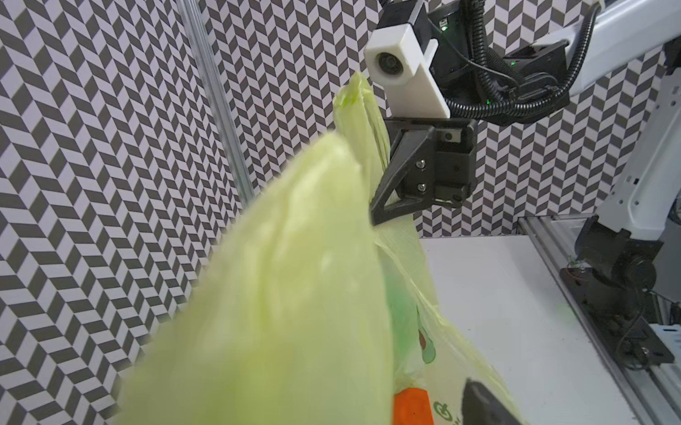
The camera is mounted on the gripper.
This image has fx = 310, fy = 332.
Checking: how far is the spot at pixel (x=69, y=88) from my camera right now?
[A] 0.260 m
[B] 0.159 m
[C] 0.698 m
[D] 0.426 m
[D]
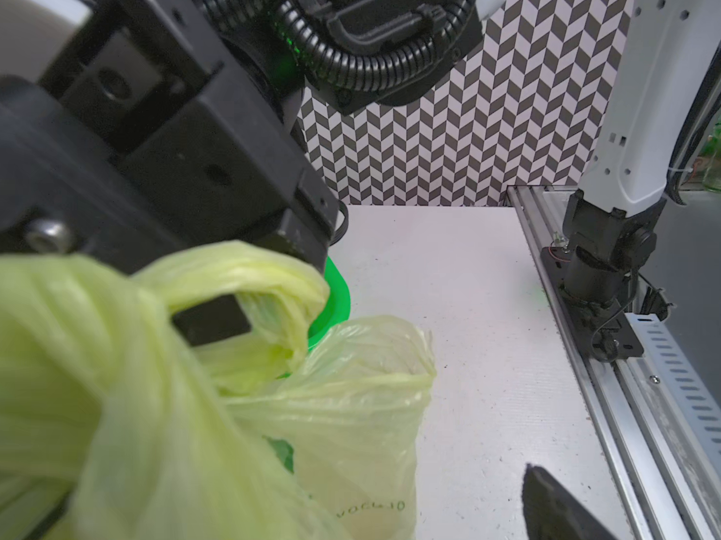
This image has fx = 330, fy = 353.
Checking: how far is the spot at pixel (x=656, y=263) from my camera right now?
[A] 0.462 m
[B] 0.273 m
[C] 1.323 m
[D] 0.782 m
[A]
